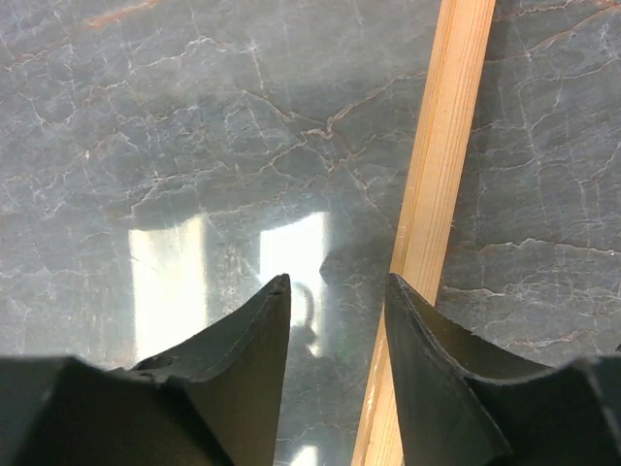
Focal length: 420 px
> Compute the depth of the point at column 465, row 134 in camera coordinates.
15.4 cm
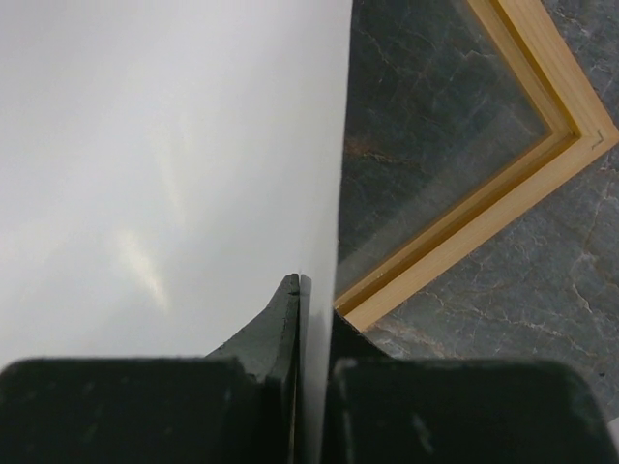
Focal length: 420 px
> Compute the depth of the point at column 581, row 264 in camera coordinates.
25.4 cm
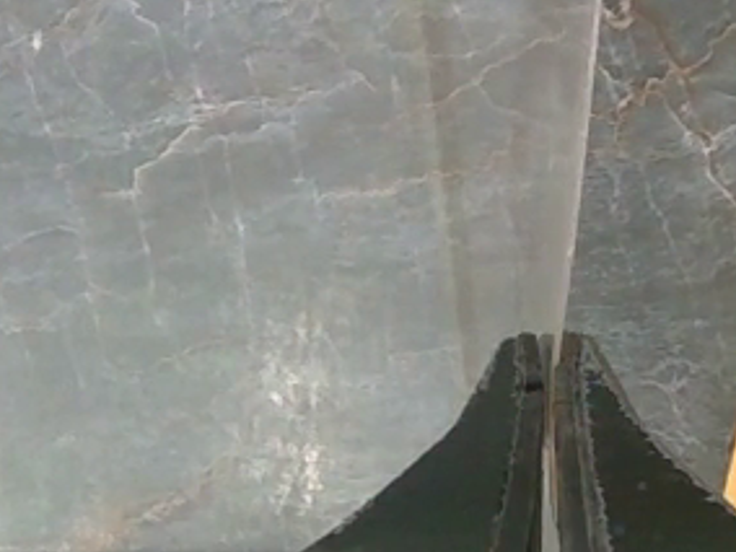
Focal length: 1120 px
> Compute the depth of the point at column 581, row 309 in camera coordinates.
20.7 cm
